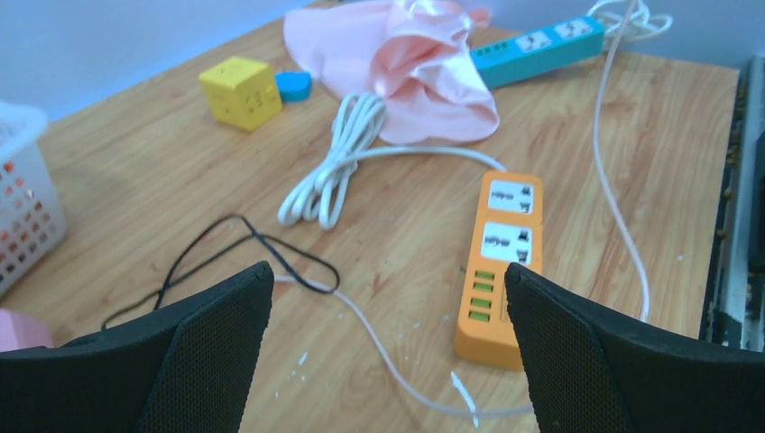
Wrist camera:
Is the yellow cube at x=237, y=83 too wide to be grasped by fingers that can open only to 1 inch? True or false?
True.
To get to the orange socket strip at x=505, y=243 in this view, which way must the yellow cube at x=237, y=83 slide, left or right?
right
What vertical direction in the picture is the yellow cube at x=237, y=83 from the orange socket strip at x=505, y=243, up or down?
up
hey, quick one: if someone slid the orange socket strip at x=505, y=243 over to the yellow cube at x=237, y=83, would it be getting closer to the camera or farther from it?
farther
